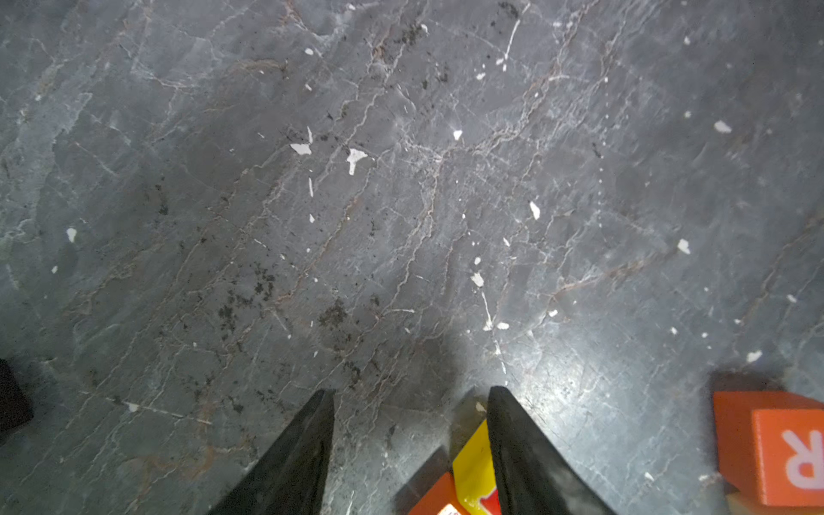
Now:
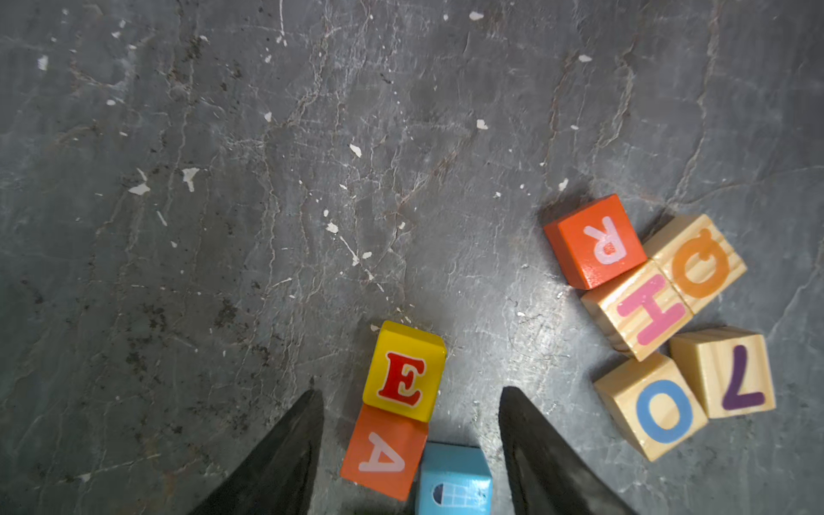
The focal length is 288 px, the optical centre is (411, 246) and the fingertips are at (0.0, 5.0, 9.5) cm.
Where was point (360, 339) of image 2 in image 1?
[460, 412]
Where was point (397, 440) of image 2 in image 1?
out of view
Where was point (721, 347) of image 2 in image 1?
out of view
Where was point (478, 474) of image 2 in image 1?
out of view
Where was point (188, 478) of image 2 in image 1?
[227, 463]
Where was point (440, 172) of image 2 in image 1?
[617, 276]
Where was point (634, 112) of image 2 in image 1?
out of view
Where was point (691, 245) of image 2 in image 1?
out of view
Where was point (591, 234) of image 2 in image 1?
[790, 442]
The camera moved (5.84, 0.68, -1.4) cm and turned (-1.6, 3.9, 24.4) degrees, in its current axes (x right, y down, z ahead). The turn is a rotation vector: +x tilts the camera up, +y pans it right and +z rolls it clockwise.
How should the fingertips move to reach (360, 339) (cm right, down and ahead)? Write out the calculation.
Same point in image 1: (460, 412)
Lens distortion: small
Without the rotation = (460, 412) rotated by (1.6, -3.9, -24.4) degrees = (500, 369)
Parallax in x = 500 - 360 = 140 px
Pixels from centre = 500 - 411 = 89 px
Depth = (focal length · move right - pixels from centre · move ahead) / parallax = (288 · 5.84 - 89 · (-1.4)) / 140 = (1681.92 - (-124.6)) / 140 = 1806.52 / 140 = 12.9 cm
Right of the camera ≈ -2.3 cm
Down from the camera ≈ 3.9 cm
Offset = (right, down, depth) - fingertips = (-2.3, 3.9, 12.9) - (0.0, 5.0, 9.5) = (-2.3, -1.1, 3.4) cm
Is that point where the fingertips would close? no
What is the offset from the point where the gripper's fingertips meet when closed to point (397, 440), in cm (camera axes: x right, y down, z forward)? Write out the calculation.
Same point in image 1: out of view, so can't triangulate
Depth by eye ≈ 11.2 cm
Right of the camera ≈ -0.5 cm
Down from the camera ≈ 7.1 cm
Offset = (right, down, depth) - fingertips = (-0.5, 7.1, 11.2) - (0.0, 5.0, 9.5) = (-0.5, 2.1, 1.7) cm
Is that point where the fingertips would close? no
